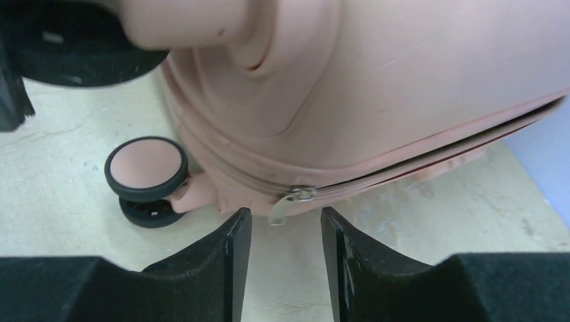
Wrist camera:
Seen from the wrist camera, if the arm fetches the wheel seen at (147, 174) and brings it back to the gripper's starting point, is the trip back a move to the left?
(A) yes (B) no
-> (B) no
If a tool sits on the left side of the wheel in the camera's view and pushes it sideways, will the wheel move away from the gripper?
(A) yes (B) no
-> (B) no
